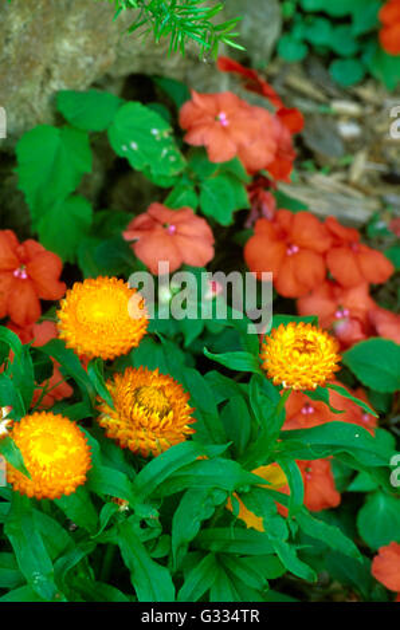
Work out how far the yellow strawflower near (x=102, y=318) is from the camera's viewpoint. -> around 53 cm
Compared to 6 cm, is the orange strawflower near (x=146, y=412) wider? Answer yes or no. -> no
The length of the flower center disc near (x=97, y=310) is what? -> around 2 cm
Does the yellow strawflower near (x=102, y=318) measure less than 2.6 cm from side to side? Answer yes or no. -> no
Taking depth into account, what's the distance between the orange strawflower near (x=146, y=412) and the flower center disc near (x=97, y=310)? -> around 5 cm
